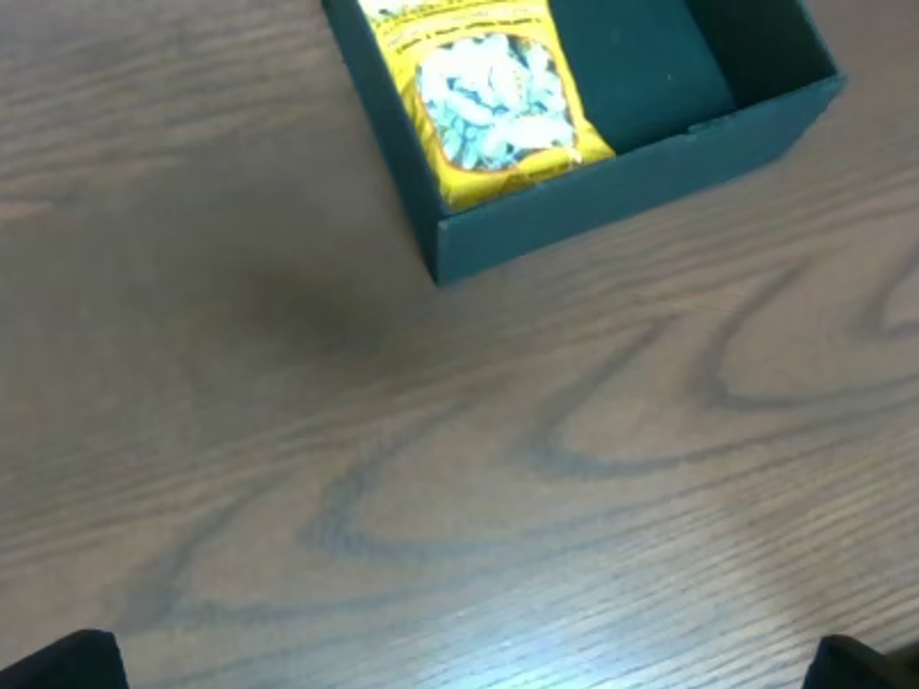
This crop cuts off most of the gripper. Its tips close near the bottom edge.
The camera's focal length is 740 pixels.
Question: How should I move — left/right, up/down — so the gripper aims at the yellow packet, in centimeters?
Answer: In the plane normal to the approach direction, the tool must move to align with the yellow packet by 0.5 cm to the right and 7.3 cm up.

Question: How much distance separates the camera from the yellow packet, in centimeters?
Answer: The z-distance from the camera to the yellow packet is 37.4 cm.

